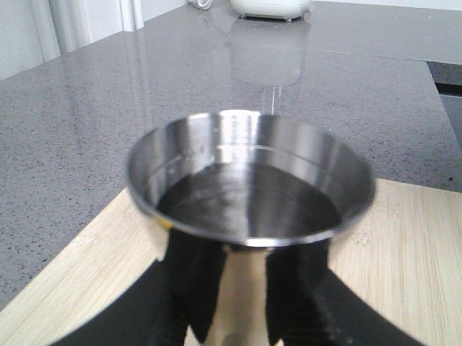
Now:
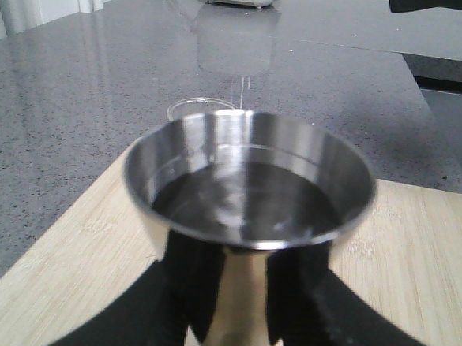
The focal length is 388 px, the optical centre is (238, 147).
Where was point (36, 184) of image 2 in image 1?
[87, 181]
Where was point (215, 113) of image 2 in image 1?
moved
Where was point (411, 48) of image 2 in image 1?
[436, 56]
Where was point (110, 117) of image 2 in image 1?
[148, 125]
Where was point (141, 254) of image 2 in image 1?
hidden
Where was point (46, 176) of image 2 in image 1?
[94, 175]
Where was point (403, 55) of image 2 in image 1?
[428, 63]
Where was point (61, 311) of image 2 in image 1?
[107, 277]
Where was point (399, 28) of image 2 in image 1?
[427, 36]
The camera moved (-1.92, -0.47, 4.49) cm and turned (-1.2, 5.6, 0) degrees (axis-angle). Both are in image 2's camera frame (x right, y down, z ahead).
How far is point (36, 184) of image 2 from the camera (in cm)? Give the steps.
In image 1: (87, 181)
Lens distortion: small
Without the rotation = (87, 181) rotated by (1.2, -5.6, 0) degrees = (42, 174)
Disparity in y = 174 - 184 = -10 px
Pixels from centre = 174 - 147 = 27 px
Depth = (focal length * move down - pixels from centre * move ahead) / disparity = (388 * (-0.47) - 27 * 4.49) / (-10) = (-182.36 - 121.23) / (-10) = -303.59 / (-10) = 30.4 cm
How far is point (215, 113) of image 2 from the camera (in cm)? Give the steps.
In image 1: it moved, so can't triangulate
Estimated depth: about 9.8 cm
